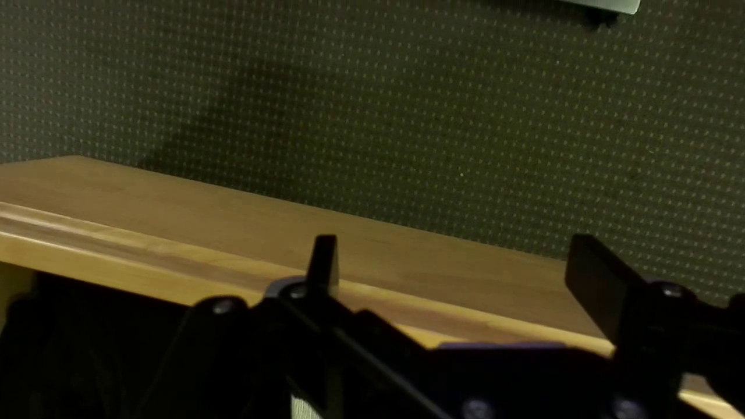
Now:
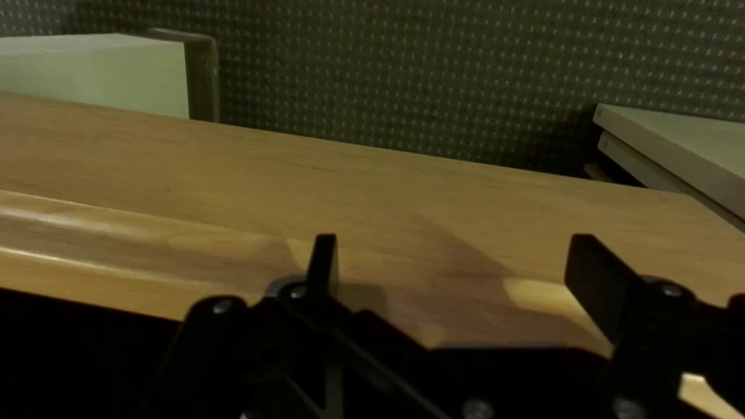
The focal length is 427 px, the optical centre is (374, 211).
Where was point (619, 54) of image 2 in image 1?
hidden
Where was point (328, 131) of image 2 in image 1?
hidden
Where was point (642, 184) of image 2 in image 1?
hidden
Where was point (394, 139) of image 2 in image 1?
hidden
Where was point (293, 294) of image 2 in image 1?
on the gripper
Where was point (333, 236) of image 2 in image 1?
on the gripper
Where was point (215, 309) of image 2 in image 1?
on the gripper
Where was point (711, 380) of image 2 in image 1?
on the gripper
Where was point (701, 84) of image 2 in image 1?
hidden
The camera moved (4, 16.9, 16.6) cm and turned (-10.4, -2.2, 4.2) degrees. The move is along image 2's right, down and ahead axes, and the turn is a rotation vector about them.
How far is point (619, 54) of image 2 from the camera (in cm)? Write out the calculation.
Same point in image 1: hidden, so can't triangulate
Depth ≈ 77.2 cm
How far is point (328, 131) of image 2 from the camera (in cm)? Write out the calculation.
Same point in image 1: hidden, so can't triangulate
Depth ≈ 90.5 cm
